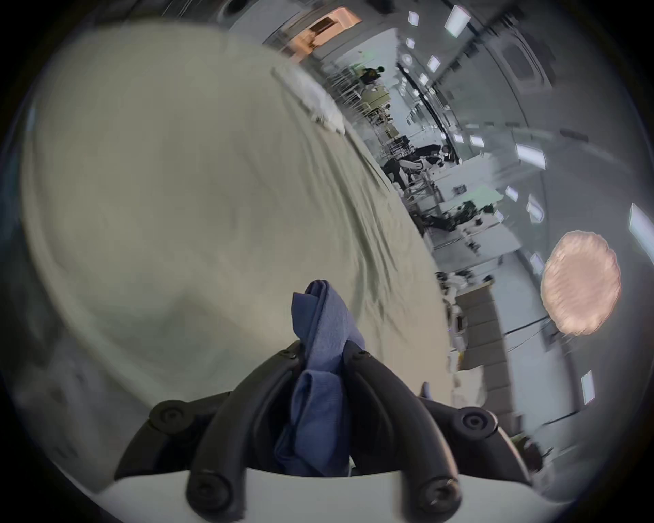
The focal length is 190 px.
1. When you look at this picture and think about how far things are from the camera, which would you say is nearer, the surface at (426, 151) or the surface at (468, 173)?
Between the surface at (468, 173) and the surface at (426, 151), the nearer to the camera turns out to be the surface at (426, 151).
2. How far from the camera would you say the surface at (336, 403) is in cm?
In this image, the depth of the surface at (336, 403) is roughly 6.5 centimetres.
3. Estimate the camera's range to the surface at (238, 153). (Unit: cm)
Along the camera's viewing axis, the surface at (238, 153) is 19.6 centimetres out.
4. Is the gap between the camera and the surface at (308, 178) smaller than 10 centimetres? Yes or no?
no
